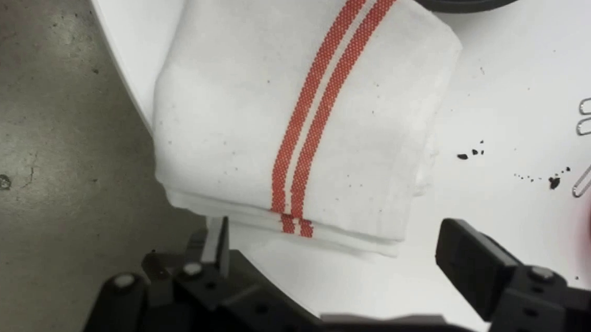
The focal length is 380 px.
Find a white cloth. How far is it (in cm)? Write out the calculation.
Position in the image: (334, 180)
Edge pixels: (160, 74), (428, 134)
Size in the image = sqrt((428 - 160)^2 + (134 - 74)^2) = 275 px
True size ≈ 17.3 cm
Distance from the camera = focal length * true size / size in the image = 380 * 17.3 / 275 = 23.9 cm
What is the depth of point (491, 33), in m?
0.32
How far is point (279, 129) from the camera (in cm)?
22.5
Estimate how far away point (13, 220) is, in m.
0.87
